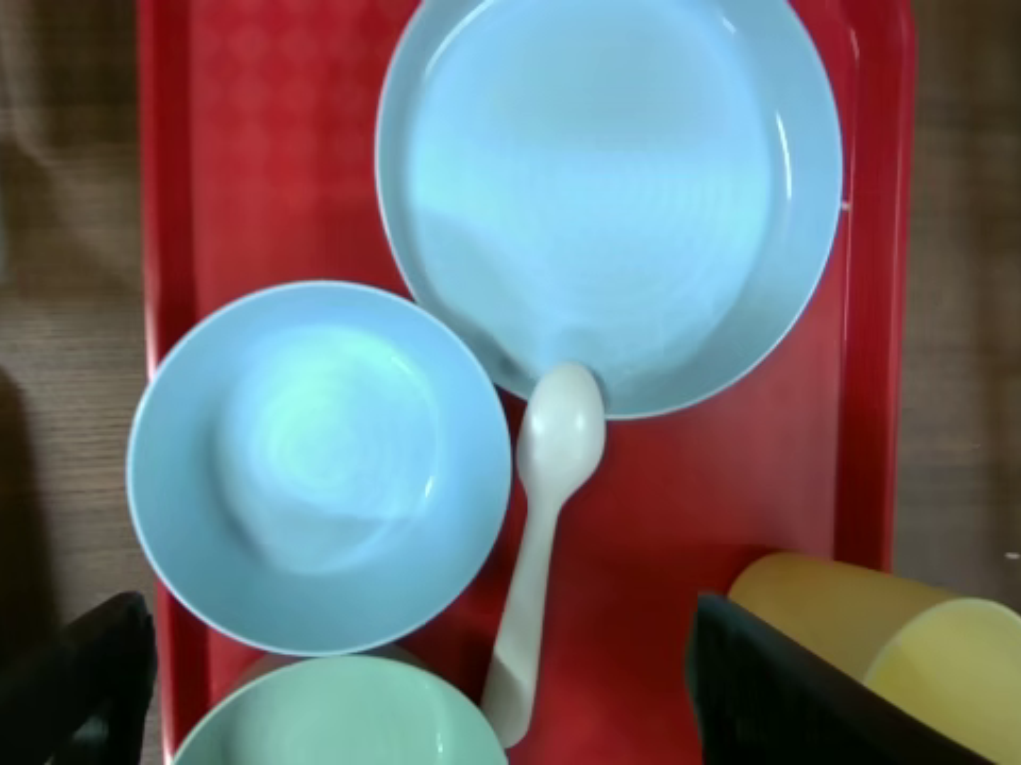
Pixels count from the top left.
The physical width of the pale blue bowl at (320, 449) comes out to 11.9cm.
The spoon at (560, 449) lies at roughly 25.0cm from the camera.
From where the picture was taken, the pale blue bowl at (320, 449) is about 26.0cm away.
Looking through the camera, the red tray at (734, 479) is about 29.5cm away.
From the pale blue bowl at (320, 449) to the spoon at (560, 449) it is 8.9cm.
